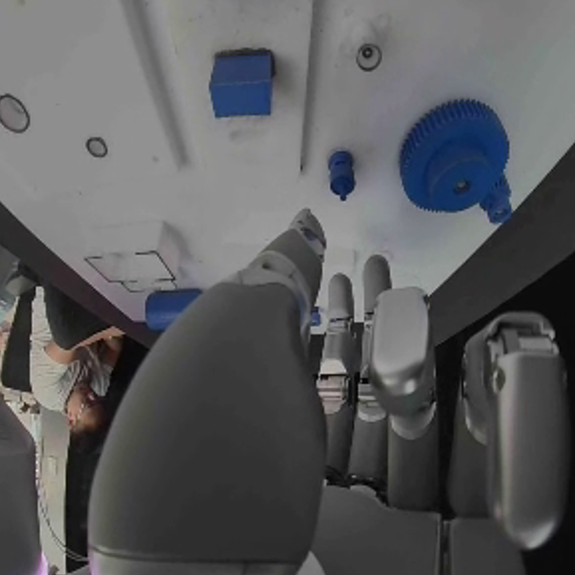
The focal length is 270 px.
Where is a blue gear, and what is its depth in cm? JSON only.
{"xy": [452, 156], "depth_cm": 10.6}
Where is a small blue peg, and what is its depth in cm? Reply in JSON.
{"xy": [341, 170], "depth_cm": 13.0}
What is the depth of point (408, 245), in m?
0.205
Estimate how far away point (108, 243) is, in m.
0.166
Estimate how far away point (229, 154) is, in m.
0.122
